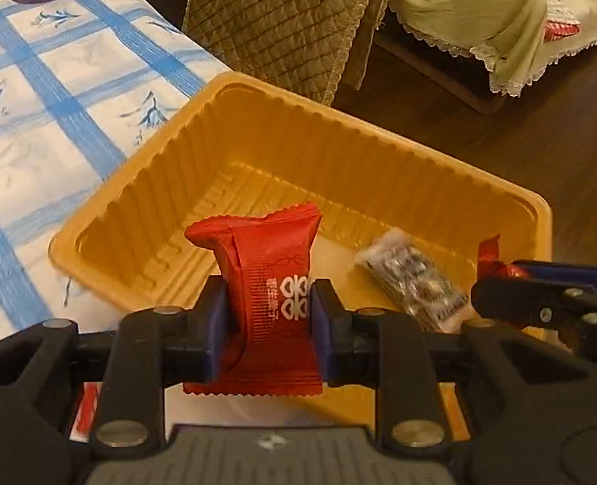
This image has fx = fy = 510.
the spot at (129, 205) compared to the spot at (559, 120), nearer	spot at (129, 205)
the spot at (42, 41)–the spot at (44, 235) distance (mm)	264
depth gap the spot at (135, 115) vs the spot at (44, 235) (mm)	93
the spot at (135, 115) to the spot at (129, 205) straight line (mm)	160
